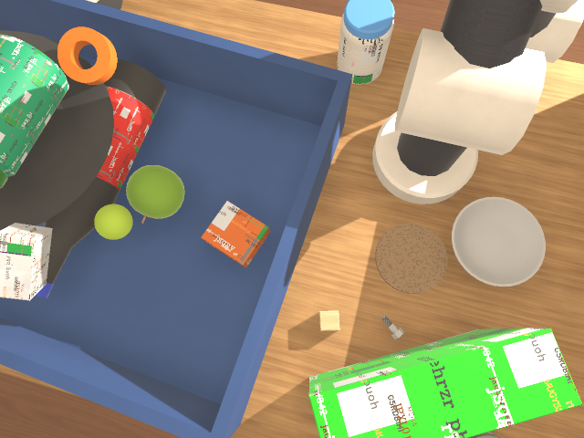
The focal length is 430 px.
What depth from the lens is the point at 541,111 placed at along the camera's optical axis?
22.77 inches

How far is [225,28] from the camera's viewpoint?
0.634 meters

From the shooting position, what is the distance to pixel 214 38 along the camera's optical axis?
1.605 ft

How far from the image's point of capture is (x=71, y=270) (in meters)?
0.548

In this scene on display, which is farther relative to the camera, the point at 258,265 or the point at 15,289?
the point at 258,265

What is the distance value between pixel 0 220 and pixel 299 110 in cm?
37.0

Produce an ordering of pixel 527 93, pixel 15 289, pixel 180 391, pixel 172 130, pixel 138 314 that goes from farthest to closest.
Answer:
pixel 172 130, pixel 138 314, pixel 180 391, pixel 15 289, pixel 527 93

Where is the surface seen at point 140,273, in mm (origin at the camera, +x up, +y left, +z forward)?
(-69, 192, 543)

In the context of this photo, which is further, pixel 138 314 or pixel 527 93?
pixel 138 314

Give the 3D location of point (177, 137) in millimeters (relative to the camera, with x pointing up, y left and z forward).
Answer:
(112, 158, 589)

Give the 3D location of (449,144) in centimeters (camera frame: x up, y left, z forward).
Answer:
(7.6, -16.1, 43.8)

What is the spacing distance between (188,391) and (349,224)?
11.06 inches

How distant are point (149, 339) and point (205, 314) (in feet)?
0.244

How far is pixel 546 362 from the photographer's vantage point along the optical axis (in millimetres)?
351

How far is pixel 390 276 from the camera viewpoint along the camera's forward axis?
1.730 ft

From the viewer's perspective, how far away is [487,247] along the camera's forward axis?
1.742ft

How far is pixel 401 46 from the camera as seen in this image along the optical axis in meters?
0.613

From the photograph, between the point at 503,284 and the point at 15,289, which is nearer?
the point at 15,289

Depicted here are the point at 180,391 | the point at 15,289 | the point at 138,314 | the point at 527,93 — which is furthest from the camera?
the point at 138,314

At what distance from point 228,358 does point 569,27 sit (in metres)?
0.556

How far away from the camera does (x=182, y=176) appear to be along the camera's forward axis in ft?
1.883

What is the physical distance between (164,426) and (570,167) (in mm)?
568

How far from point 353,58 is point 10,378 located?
4.782 feet
